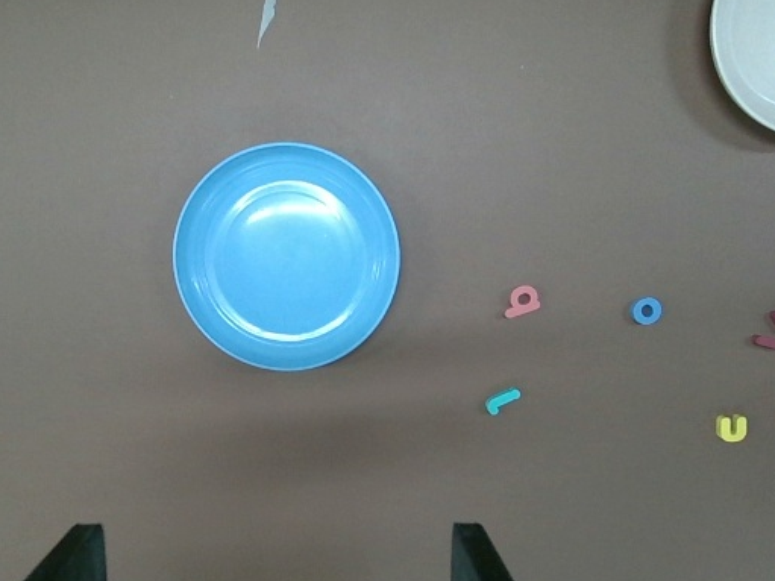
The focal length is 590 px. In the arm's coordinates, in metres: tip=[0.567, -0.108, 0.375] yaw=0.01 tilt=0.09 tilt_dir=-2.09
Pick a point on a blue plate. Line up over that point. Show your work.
Blue plate: at (287, 248)
Going straight down, the gripper lands at: (325, 312)
Error right in the image ~ -0.033 m
Error up in the image ~ 0.059 m
Image right, in the arm's axes = (cos(yaw), sin(yaw)) = (cos(0.01), sin(0.01)) = (1.000, 0.010)
Image up, in the arm's axes = (-sin(yaw), cos(yaw)) = (-0.010, 1.000)
Move = error right * image right + error up * image up = -0.033 * (1.000, 0.010) + 0.059 * (-0.010, 1.000) = (-0.034, 0.059) m
Goal = tip + move = (0.567, -0.108) + (-0.034, 0.059) = (0.533, -0.049) m
Distance to move = sqrt((-0.034)**2 + 0.059**2) = 0.068 m
Lined up already (within 0.02 m)? 0.068 >= 0.02, so no
